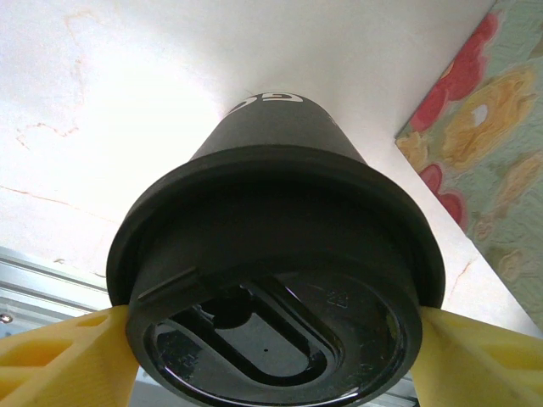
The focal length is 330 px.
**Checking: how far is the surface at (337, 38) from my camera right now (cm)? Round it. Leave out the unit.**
15

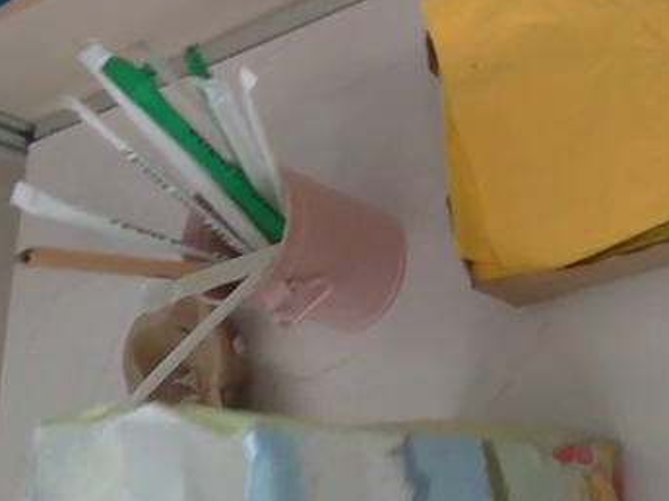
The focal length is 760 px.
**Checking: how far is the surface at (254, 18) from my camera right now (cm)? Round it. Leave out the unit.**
69

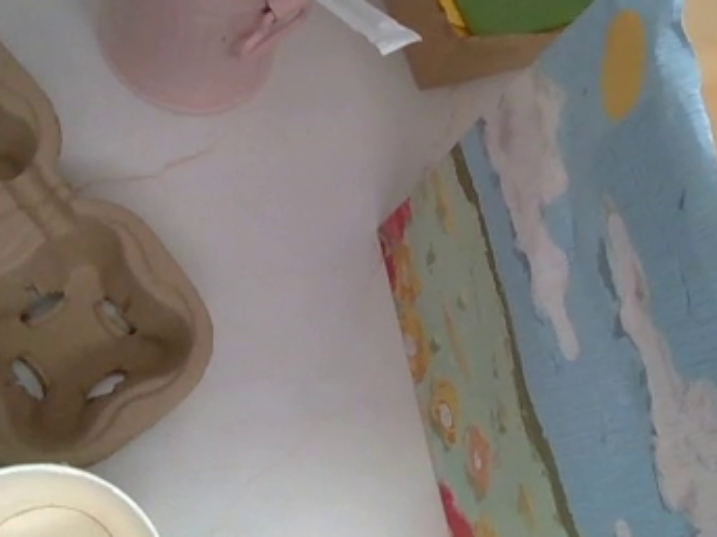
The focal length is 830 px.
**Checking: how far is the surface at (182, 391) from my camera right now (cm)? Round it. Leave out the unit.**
36

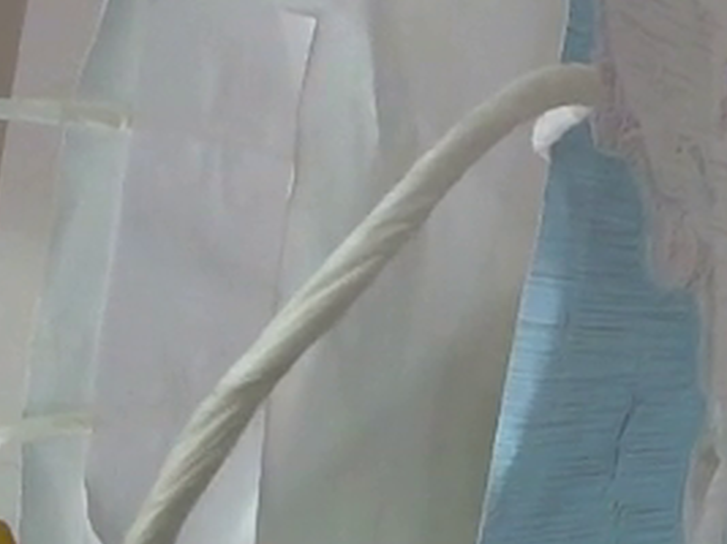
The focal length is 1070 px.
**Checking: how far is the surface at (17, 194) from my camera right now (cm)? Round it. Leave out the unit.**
78

